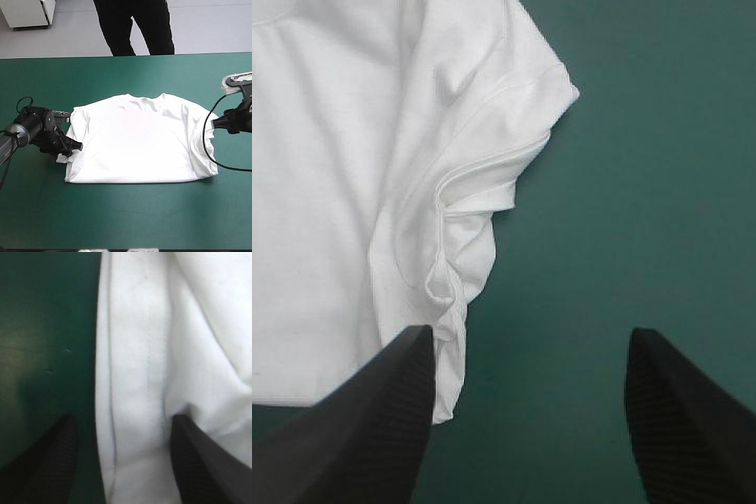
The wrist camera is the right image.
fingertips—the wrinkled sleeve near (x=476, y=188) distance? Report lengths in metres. 0.197
